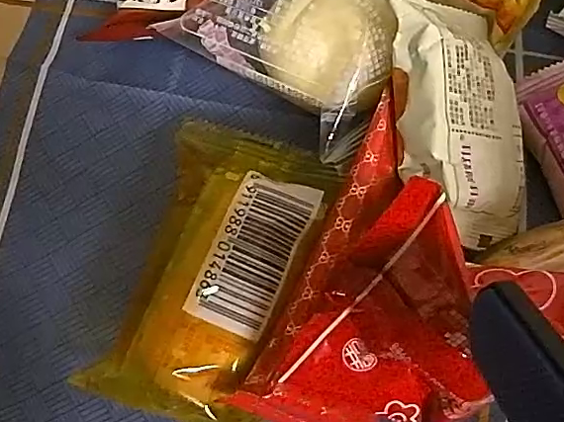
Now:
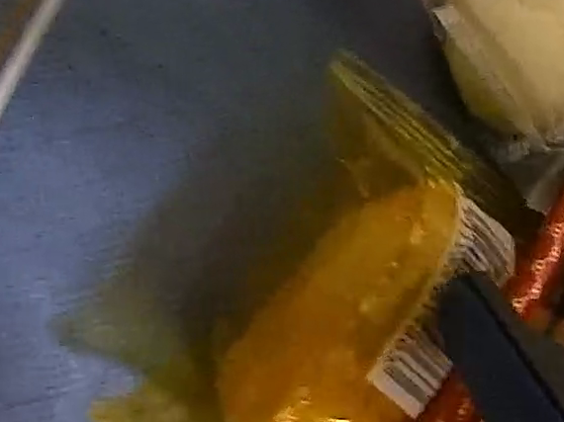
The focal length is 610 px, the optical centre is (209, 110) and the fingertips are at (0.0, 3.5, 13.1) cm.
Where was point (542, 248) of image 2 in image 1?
[345, 189]
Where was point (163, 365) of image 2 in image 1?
[121, 347]
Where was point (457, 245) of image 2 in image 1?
[237, 211]
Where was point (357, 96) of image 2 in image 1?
[191, 144]
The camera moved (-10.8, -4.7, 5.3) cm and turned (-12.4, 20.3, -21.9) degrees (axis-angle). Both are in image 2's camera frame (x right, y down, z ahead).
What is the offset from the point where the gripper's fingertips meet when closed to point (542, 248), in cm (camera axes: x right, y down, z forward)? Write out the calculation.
Same point in image 1: (345, 189)
Lens distortion: too large to triangulate
Depth ≈ 12.9 cm
Right of the camera ≈ 8.1 cm
Down from the camera ≈ 3.3 cm
From the fingertips = (right, down, depth) − fingertips = (8.1, 3.3, 12.9) − (0.0, 3.5, 13.1) = (8.1, -0.2, -0.2) cm
Between the fingers? no
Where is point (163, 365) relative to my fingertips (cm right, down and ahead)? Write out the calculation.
Same point in image 1: (121, 347)
Lens distortion: large, but it mostly cancels out here
Without the rotation = (121, 347) rotated by (12.4, -20.3, 21.9) degrees = (-175, 133)
Parallax in x = -175 − 163 = -338 px
Pixels from centre = -175 − 209 = -384 px
Depth = (focal length × move right − pixels from centre × move ahead) / parallax = (610 × (-10.8) − (-384) × 5.3) / (-338) = (-6588 − (-2035.2)) / (-338) = -4552.8 / (-338) = 13.5 cm
Right of the camera ≈ -1.1 cm
Down from the camera ≈ 6.0 cm
From the fingertips = (right, down, depth) − fingertips = (-1.1, 6.0, 13.5) − (0.0, 3.5, 13.1) = (-1.1, 2.5, 0.4) cm
Between the fingers? no
